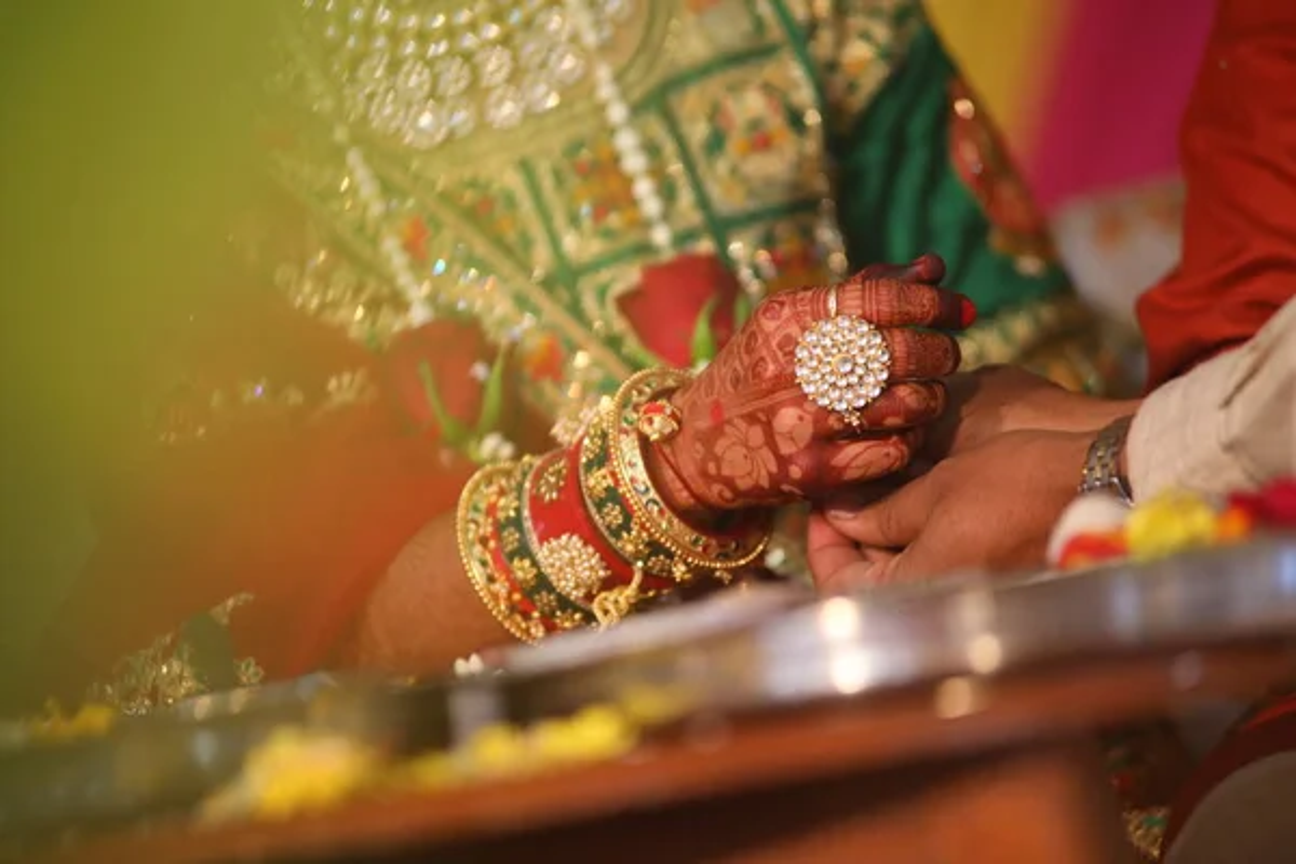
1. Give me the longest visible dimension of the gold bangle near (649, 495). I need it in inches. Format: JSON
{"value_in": 2.7}
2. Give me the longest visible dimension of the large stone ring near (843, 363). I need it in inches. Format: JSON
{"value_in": 1.7}
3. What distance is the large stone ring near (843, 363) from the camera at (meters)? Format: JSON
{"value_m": 0.687}
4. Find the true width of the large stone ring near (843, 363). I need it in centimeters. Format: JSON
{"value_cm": 2.8}
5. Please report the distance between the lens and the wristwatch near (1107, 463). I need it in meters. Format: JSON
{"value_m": 0.668}
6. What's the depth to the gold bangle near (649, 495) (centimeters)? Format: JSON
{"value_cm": 74.5}
